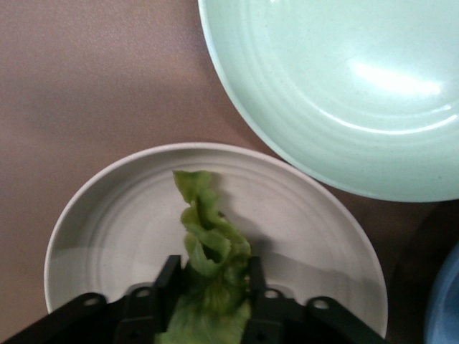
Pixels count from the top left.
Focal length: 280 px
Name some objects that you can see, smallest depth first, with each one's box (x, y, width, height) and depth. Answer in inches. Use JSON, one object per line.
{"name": "light green plate", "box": [199, 0, 260, 201], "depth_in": 5.4}
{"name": "white plate", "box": [44, 143, 343, 191], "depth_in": 6.7}

